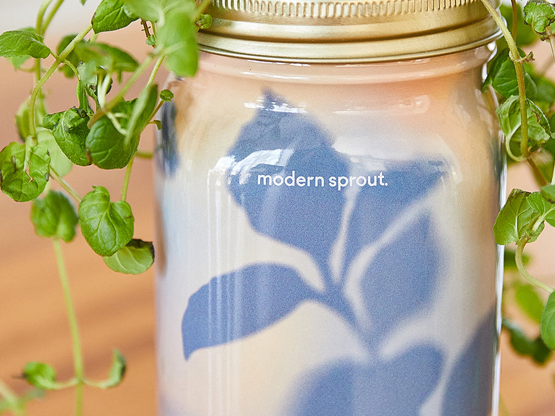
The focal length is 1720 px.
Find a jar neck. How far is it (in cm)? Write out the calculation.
Pixel: (348, 68)
Endpoints: (199, 68), (486, 60)
Size in the image = √((486 − 199)² + (68 − 60)²) = 287 px
Real size ≈ 7.8 cm
Depth = focal length × real size ÷ size in the image = 1720 × 7.8 ÷ 287 = 46.7 cm
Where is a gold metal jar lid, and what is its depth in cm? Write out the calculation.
Pixel: (346, 22)
Endpoints: (200, 31), (490, 20)
Size in the image = √((490 − 200)² + (31 − 20)²) = 290 px
Real size ≈ 7.7 cm
Depth = focal length × real size ÷ size in the image = 1720 × 7.7 ÷ 290 = 45.7 cm
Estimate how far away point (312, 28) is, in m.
0.452
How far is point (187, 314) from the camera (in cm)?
49.2
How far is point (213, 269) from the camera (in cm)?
47.9
